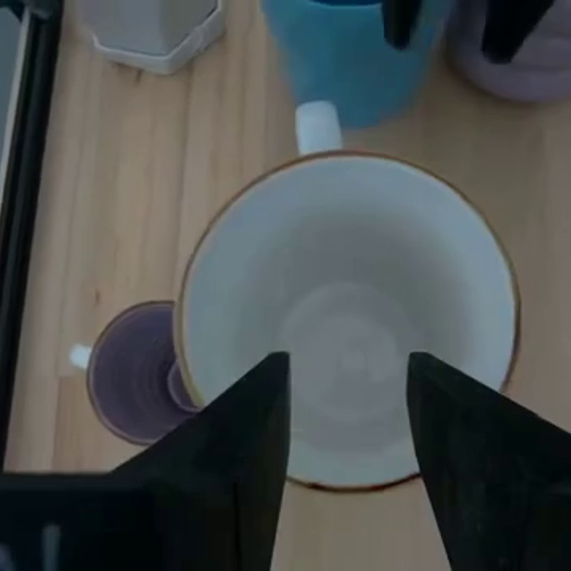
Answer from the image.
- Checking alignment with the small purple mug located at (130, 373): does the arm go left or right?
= left
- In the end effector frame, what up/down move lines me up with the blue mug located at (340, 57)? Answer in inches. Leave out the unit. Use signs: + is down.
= -2.9
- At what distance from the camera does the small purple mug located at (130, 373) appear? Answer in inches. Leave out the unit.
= 13.3
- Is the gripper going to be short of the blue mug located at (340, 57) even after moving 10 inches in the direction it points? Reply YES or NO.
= NO
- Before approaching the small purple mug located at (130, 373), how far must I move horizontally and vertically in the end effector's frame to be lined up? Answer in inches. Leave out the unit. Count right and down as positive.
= -5.1, 4.4
